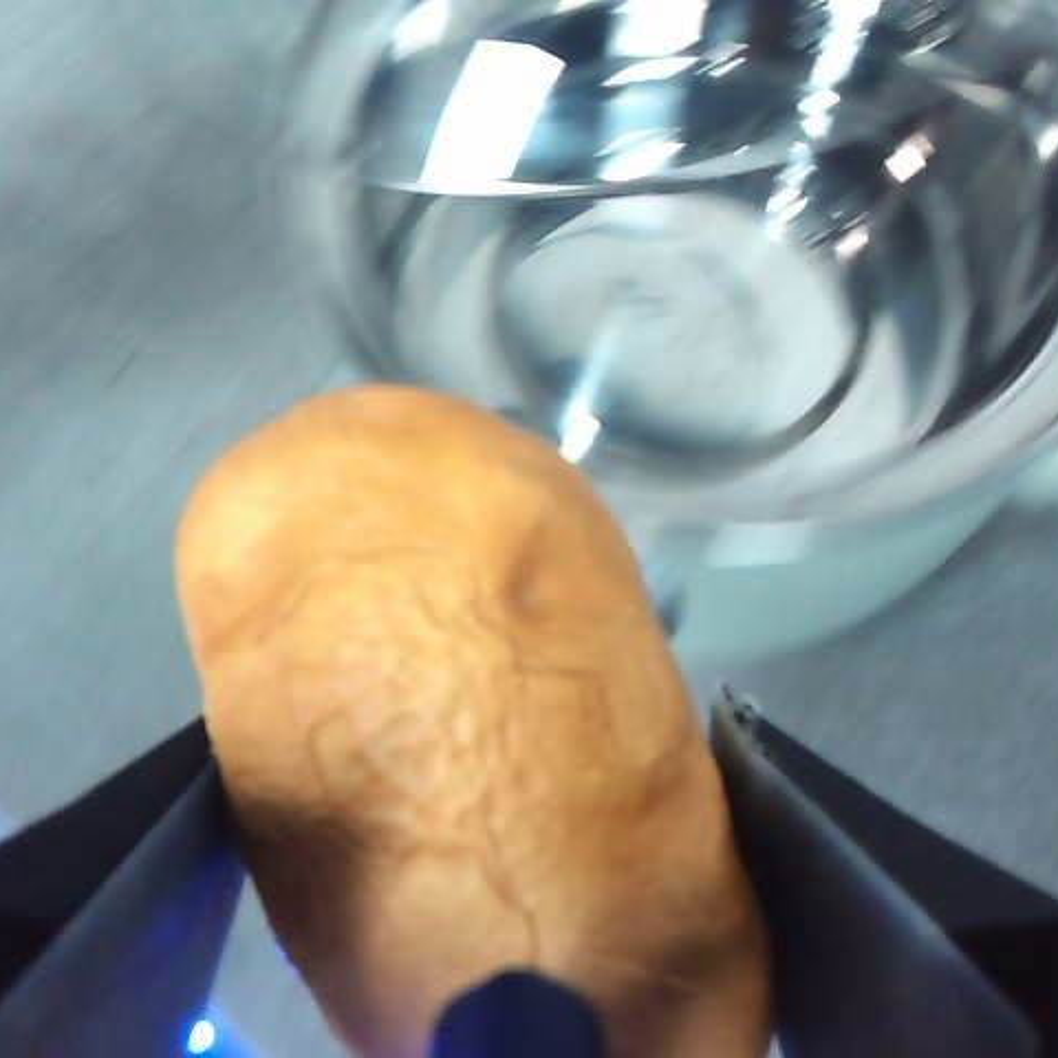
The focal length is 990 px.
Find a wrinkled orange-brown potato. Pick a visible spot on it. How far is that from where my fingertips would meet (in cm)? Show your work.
Where the fingertips would meet: at (503, 717), depth ~ 13.4 cm
Wrinkled orange-brown potato: at (468, 772), depth ~ 8.7 cm
Ahead = object depth - fingertip depth = 8.7 - 13.4 = -4.7 cm
Right of the fingertips ~ -0.3 cm
Down from the fingertips ~ -0.4 cm
Distance = sqrt(ahead**2 + right**2 + down**2) = sqrt((-4.7)**2 + (-0.3)**2 + (-0.4)**2) = 4.7 cm
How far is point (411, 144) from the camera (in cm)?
32.9
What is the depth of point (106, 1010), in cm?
8.5
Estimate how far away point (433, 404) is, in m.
0.105
